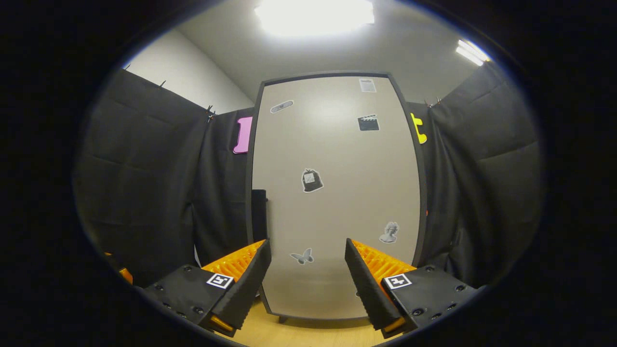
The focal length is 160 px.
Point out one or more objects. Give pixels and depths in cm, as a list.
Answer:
- handle [259, 214]: 30.8 cm

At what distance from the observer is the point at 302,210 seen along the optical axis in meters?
0.308

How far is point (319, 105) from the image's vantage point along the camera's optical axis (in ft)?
1.111

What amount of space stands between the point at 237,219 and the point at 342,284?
2.771 ft

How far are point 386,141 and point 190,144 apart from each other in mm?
1393

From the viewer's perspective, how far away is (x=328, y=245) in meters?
0.285

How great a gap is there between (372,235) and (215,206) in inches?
40.11

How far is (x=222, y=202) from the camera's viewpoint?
933 mm

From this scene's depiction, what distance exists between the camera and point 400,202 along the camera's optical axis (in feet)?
0.867

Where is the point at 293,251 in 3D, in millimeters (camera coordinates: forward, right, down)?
(297, -34, 183)

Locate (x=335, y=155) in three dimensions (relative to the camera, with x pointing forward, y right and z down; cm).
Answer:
(31.1, 5.2, -5.0)

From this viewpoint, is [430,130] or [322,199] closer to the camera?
[322,199]

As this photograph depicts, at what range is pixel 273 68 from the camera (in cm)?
177.1

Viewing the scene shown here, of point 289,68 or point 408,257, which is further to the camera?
point 289,68

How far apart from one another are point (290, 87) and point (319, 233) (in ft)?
1.414

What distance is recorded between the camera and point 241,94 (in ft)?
7.247

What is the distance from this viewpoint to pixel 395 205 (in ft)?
0.873
